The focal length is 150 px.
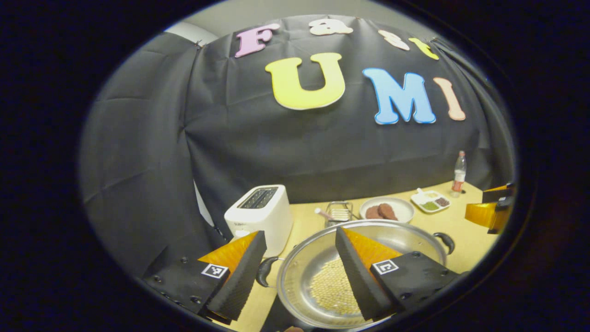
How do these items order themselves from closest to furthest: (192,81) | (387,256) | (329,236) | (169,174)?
(387,256) → (329,236) → (169,174) → (192,81)

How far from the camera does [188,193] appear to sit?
1.934 feet

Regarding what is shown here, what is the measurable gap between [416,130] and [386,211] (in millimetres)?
478

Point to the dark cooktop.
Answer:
[276, 318]

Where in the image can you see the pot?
[322,258]

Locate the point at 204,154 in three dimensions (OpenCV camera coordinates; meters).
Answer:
(-0.482, -0.081, 0.685)

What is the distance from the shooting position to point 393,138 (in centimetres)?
55.9

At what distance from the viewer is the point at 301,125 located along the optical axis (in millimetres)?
604

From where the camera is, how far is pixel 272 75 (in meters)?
0.569

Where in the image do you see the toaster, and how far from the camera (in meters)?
[260,216], 0.331 meters

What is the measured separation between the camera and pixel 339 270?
0.236 meters

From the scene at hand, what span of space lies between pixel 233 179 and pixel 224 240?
0.459 metres

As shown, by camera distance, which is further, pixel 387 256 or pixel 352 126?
pixel 352 126

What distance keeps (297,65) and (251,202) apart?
0.701 meters

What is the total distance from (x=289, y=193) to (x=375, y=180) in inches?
16.61

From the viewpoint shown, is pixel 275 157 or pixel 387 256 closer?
pixel 387 256

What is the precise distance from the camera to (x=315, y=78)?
0.553 metres

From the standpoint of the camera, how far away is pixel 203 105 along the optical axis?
2.081 feet

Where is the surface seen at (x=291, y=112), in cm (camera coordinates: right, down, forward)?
(-1.3, -27.0, 59.3)

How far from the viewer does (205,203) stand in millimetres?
763
